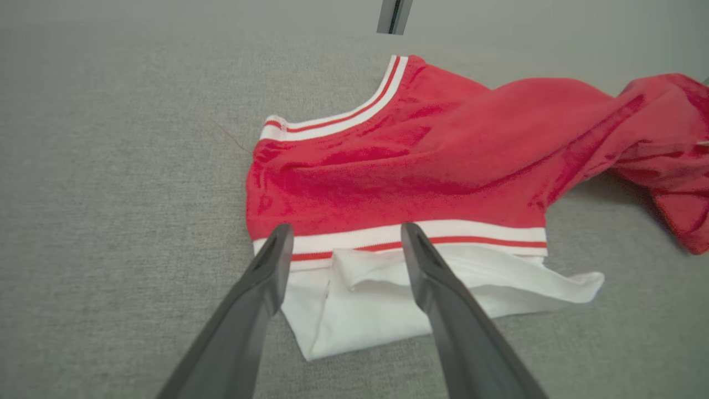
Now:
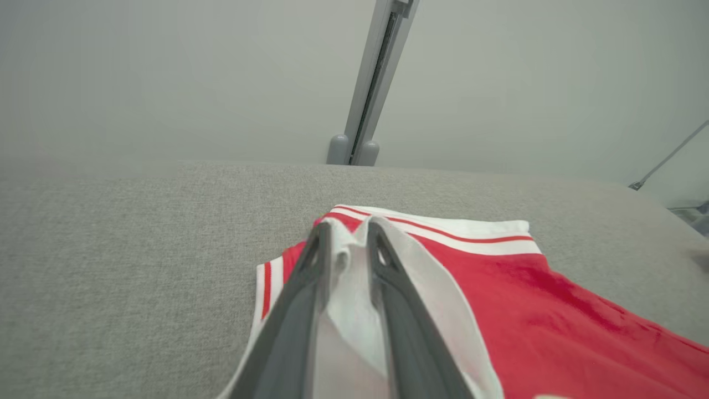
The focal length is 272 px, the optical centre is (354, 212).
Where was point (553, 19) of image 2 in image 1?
out of view
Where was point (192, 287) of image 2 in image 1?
[273, 57]
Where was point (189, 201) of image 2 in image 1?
[264, 29]
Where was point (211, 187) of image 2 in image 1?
[277, 25]
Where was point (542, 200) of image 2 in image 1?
[542, 60]
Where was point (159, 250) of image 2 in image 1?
[251, 44]
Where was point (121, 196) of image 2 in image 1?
[222, 25]
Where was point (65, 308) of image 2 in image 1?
[206, 58]
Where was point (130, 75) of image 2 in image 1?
out of view
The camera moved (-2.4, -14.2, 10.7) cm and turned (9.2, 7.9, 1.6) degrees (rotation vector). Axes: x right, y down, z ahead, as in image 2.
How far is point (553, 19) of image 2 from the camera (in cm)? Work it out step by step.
Same point in image 1: out of view, so can't triangulate
Depth by eye ≈ 47.3 cm
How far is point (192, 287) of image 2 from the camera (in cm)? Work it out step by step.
Same point in image 1: (273, 57)
Lens distortion: small
Corrected for the turn = (273, 57) rotated by (-9.2, -7.9, -1.6) degrees = (234, 107)
Parallax in y = 107 − 287 = -180 px
Pixels from centre = 107 − 212 = -105 px
Depth = (focal length × move down − pixels from centre × move ahead) / parallax = (272 × (-14.2) − (-105) × 10.7) / (-180) = (-3862.4 − (-1123.5)) / (-180) = -2738.9 / (-180) = 15.2 cm
